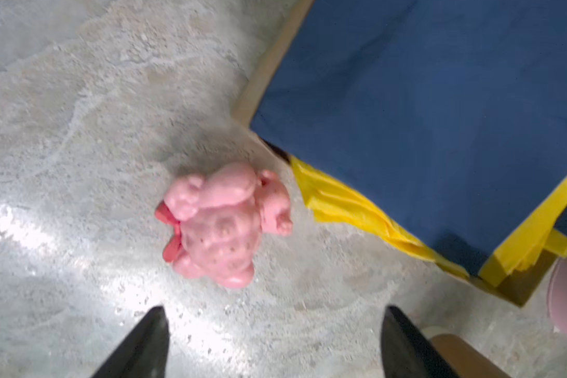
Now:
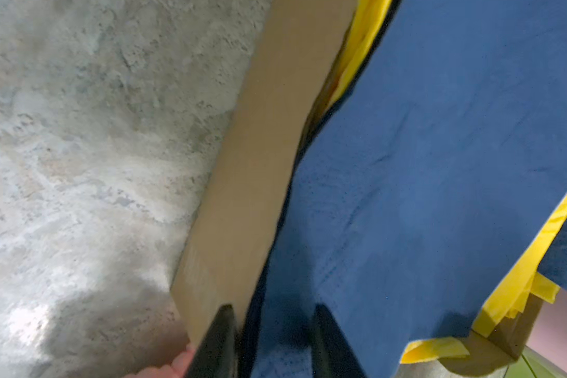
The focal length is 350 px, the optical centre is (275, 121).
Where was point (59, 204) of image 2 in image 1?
[195, 48]
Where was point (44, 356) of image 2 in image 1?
[170, 147]
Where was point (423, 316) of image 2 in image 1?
[443, 206]
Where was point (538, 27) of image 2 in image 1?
out of view
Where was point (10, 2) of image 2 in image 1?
out of view
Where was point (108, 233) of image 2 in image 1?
[218, 77]
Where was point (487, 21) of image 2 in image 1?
out of view
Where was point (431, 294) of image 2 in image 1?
[451, 188]
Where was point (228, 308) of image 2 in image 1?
on the gripper
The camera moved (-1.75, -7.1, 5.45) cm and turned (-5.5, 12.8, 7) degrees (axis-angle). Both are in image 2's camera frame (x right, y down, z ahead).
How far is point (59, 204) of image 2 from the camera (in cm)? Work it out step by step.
In image 1: (195, 48)
Lens distortion: small, but non-square pixels can throw off triangulation
Depth ≈ 11.3 cm
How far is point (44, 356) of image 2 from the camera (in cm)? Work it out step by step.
In image 1: (170, 147)
Lens distortion: small, but non-square pixels can throw off triangulation
Depth ≈ 12.0 cm
